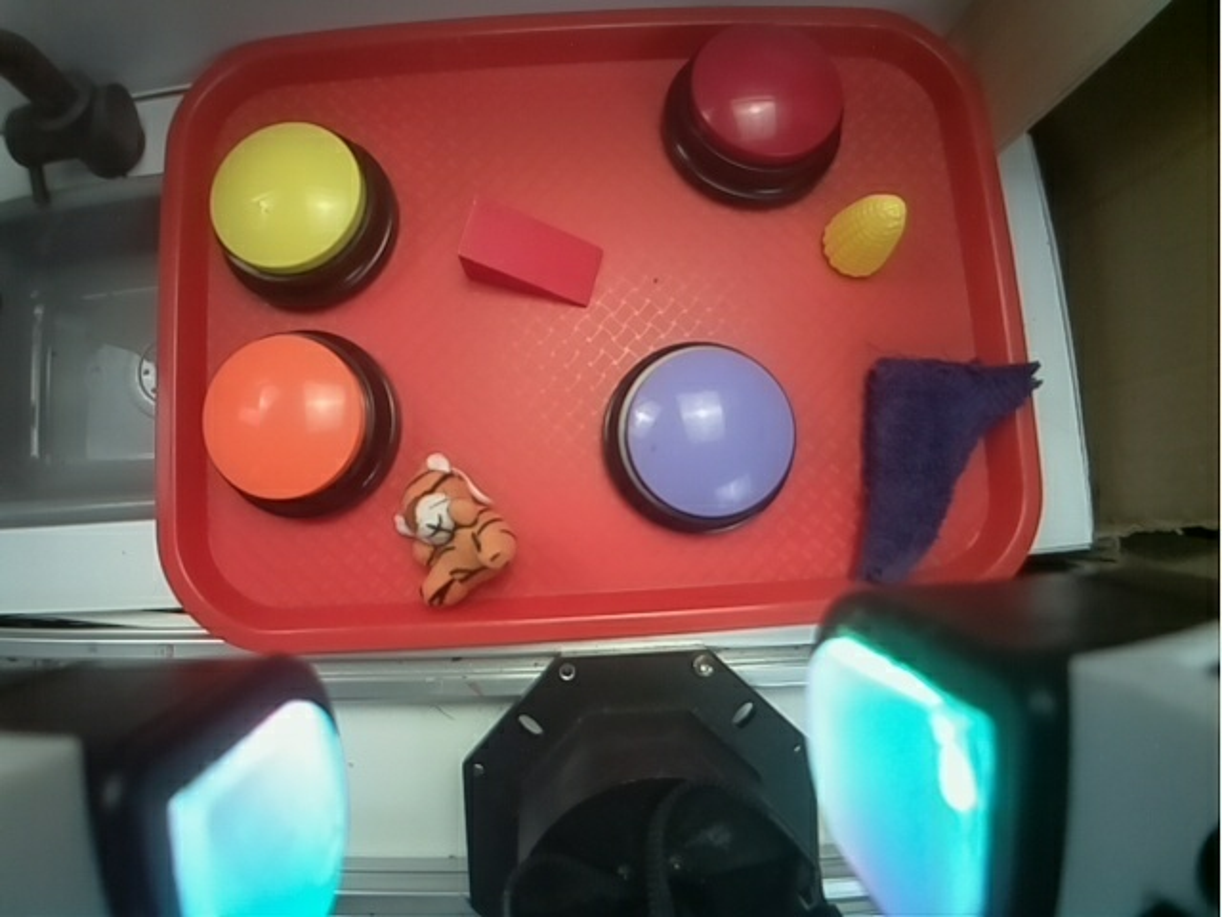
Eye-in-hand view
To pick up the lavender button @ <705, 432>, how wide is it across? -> 76 millimetres.
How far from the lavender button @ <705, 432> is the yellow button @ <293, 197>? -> 207 millimetres.
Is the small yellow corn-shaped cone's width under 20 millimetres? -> No.
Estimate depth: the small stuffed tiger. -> 268 millimetres.
